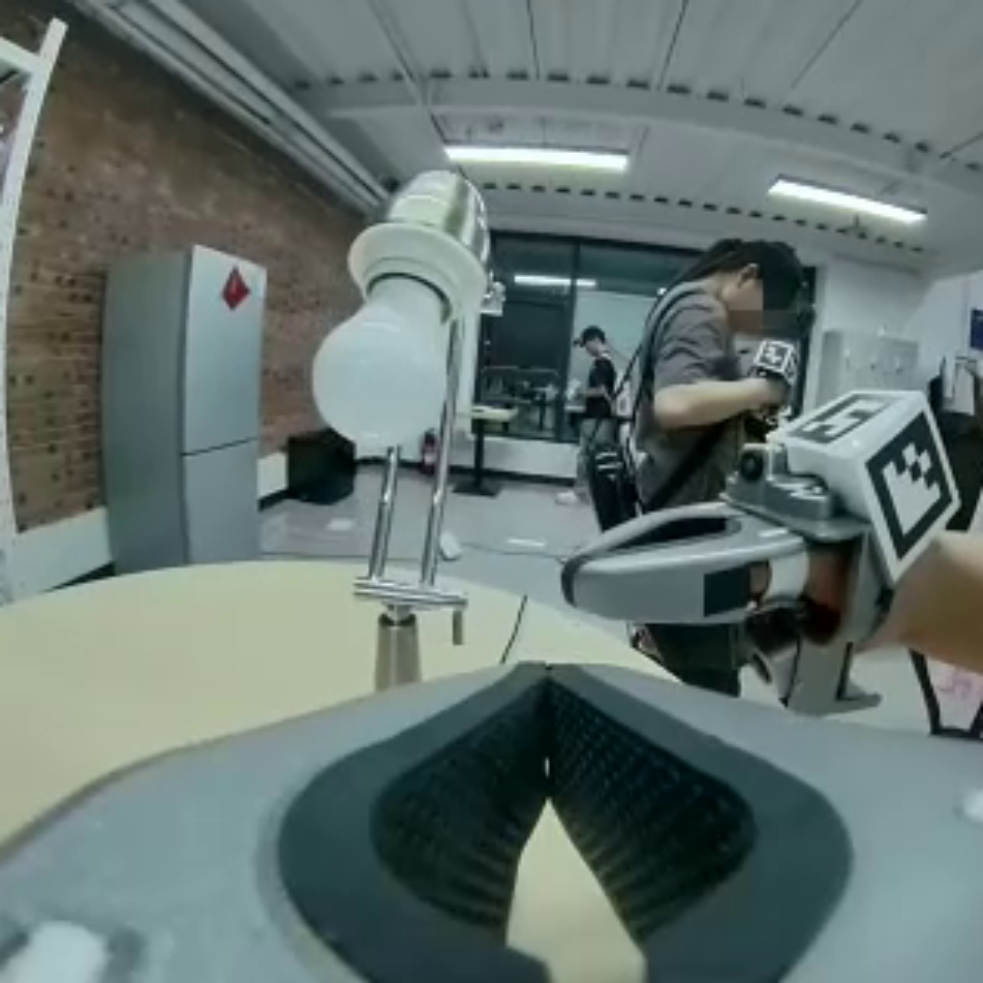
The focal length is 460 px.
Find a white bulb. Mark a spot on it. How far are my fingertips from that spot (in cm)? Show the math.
Where the fingertips would meet: pixel (565, 657), depth ≈ 11.0 cm
White bulb: pixel (382, 364), depth ≈ 15.3 cm
Ahead = object depth - fingertip depth = 15.3 - 11.0 = 4.3 cm
Right of the fingertips ≈ -5.9 cm
Down from the fingertips ≈ -8.0 cm
Straight-line distance = sqrt(ahead^2 + right^2 + down^2) = sqrt(4.3^2 + (-5.9)^2 + (-8.0)^2) = 10.8 cm
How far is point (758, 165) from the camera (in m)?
3.003
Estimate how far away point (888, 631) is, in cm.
20.3
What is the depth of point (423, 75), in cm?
230.7
